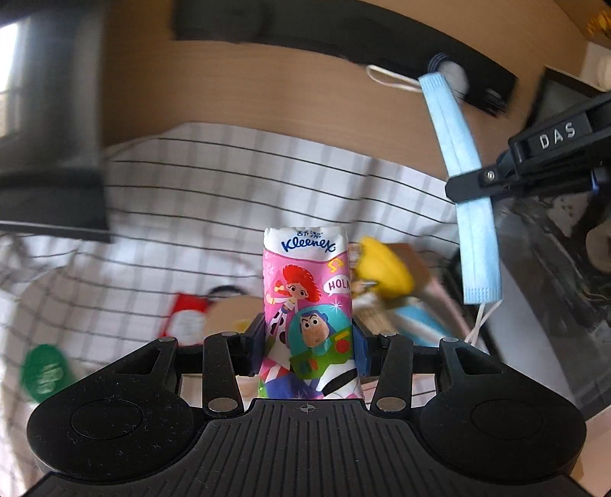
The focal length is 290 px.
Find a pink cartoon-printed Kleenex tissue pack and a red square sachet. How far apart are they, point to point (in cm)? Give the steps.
Pink cartoon-printed Kleenex tissue pack: at (307, 302), depth ≈ 13.1 cm
Red square sachet: at (185, 321), depth ≈ 31.2 cm
Difference across the image ≈ 15.8 cm
Depth difference = 31.2 − 13.1 = 18.1 cm
Total distance = √(difference across the image² + depth difference²) = √(15.8² + 18.1²) = 24.0 cm
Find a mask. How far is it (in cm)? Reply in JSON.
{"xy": [458, 153], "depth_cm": 19.3}
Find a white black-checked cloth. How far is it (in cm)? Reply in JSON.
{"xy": [214, 199], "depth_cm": 38.1}
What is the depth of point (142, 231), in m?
0.349
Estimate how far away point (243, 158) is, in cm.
39.3
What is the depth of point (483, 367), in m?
0.075
